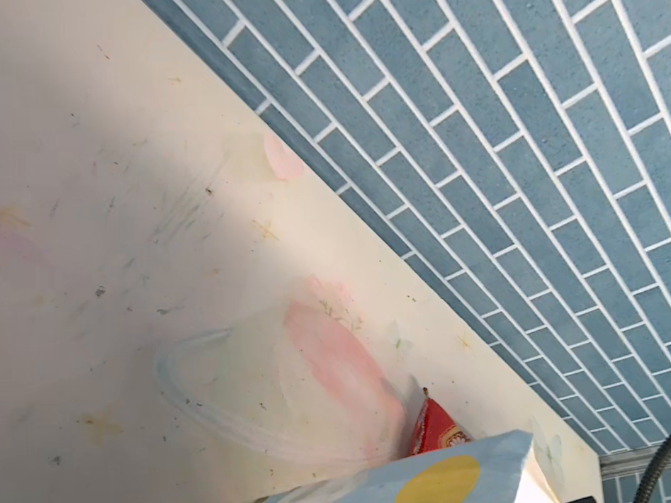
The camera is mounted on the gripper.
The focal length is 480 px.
Query: For this image, determine the depth of pixel (410, 332). I need it in inches. Digits only.
Result: 22.8
Query: Could you check if pixel (493, 294) is closer to the camera than 42 inches? True or false?
Result: true
Query: farther from camera: pixel (629, 330) or pixel (125, 215)?
Result: pixel (629, 330)
Query: Camera distance of pixel (131, 211), in inches? Digits only.
Result: 15.7
Query: For this image, determine the depth of pixel (5, 101). I need it in inches. Digits only.
Result: 14.7
Query: What's the depth to pixel (76, 178), in inches? Digits only.
Result: 15.1
